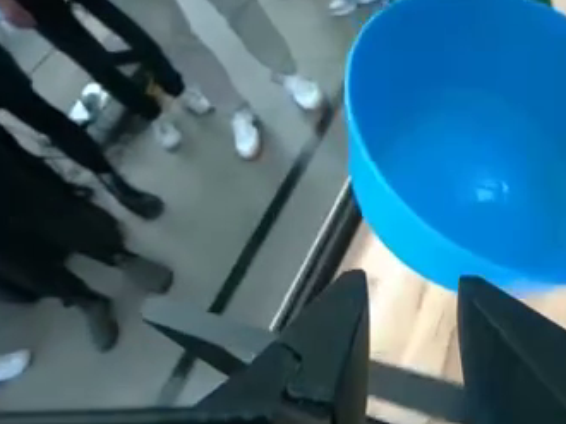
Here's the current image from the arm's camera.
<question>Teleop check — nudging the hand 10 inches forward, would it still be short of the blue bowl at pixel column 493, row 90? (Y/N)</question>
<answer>N</answer>
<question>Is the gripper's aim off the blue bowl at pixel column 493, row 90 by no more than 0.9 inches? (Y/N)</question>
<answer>N</answer>
